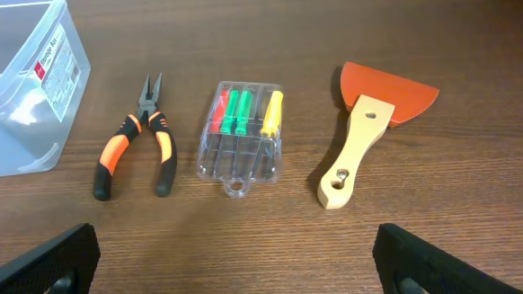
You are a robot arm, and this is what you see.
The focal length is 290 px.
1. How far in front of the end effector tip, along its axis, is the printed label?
200 millimeters
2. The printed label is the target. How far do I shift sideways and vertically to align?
168 millimeters to the left / 10 millimeters up
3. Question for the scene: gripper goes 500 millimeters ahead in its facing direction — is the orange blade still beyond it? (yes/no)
no
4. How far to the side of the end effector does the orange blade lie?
158 millimeters to the right
